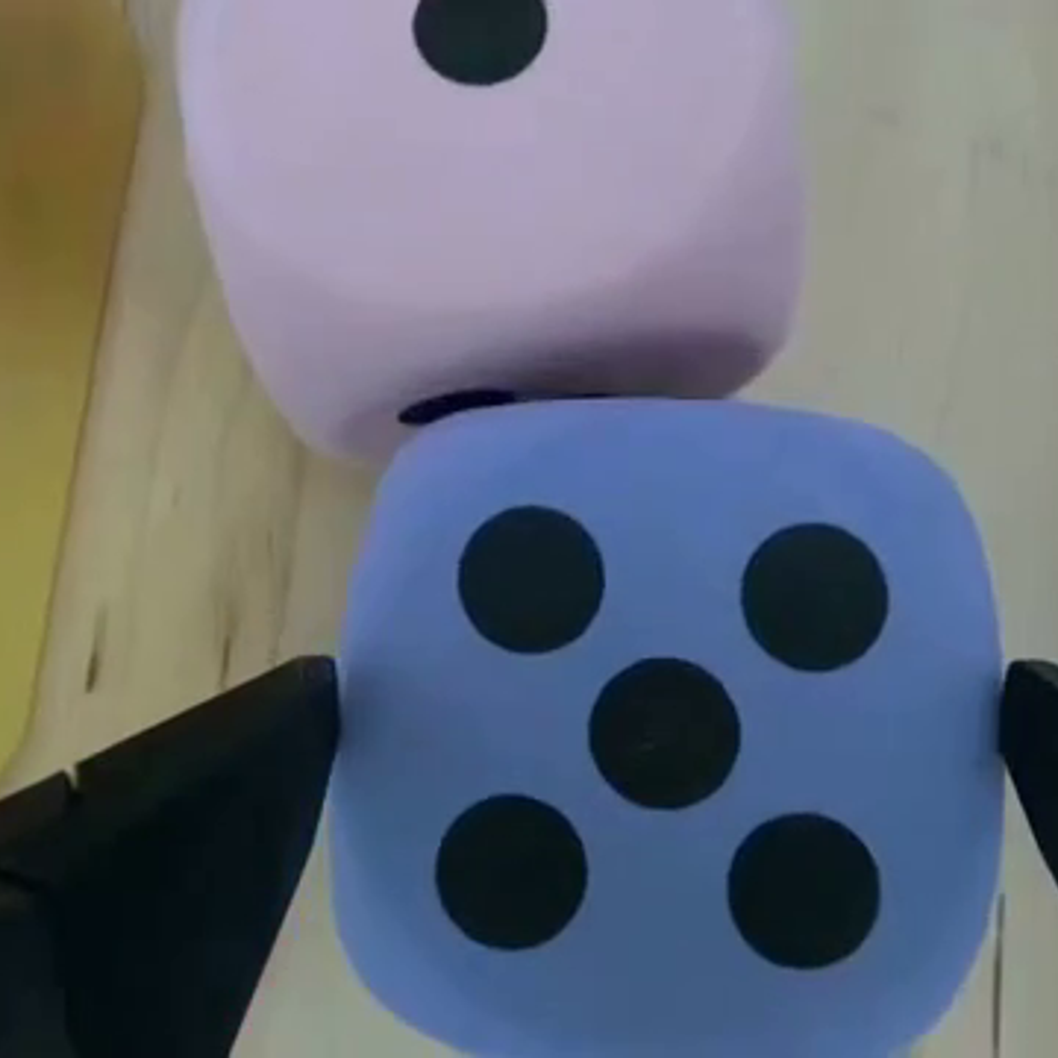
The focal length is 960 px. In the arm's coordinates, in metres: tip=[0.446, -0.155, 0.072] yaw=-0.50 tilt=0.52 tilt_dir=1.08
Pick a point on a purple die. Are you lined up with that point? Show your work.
Purple die: at (668, 739)
Going straight down, the gripper lands at: (678, 692)
Gap right in the picture ≈ -0.002 m
Gap up in the picture ≈ -0.005 m
Picture right, in the arm's axes = (cos(yaw), sin(yaw)) = (cos(-0.50), sin(-0.50)) = (0.878, -0.479)
Picture up, in the arm's axes = (-sin(yaw), cos(yaw)) = (0.479, 0.878)
Move = gap right * picture right + gap up * picture up = -0.002 * (0.878, -0.479) + (-0.005) * (0.479, 0.878) = (-0.004, -0.003) m
Goal = tip + move = (0.446, -0.155) + (-0.004, -0.003) = (0.442, -0.158) m
Distance to move = sqrt((-0.004)^2 + (-0.003)^2) = 0.005 m
Lined up (within 0.02 m)? 0.005 < 0.02, so yes
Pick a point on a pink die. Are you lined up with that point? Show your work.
Pink die: at (480, 177)
Going straight down, the gripper lands at: (678, 692)
Gap right in the picture ≈ -0.024 m
Gap up in the picture ≈ 0.062 m
Picture right, in the arm's axes = (cos(yaw), sin(yaw)) = (cos(-0.50), sin(-0.50)) = (0.878, -0.479)
Picture up, in the arm's axes = (-sin(yaw), cos(yaw)) = (0.479, 0.878)
Move = gap right * picture right + gap up * picture up = -0.024 * (0.878, -0.479) + 0.062 * (0.479, 0.878) = (0.009, 0.066) m
Goal = tip + move = (0.446, -0.155) + (0.009, 0.066) = (0.455, -0.089) m
Distance to move = sqrt(0.009^2 + 0.066^2) = 0.067 m
Lined up (within 0.02 m)? 0.067 >= 0.02, so no
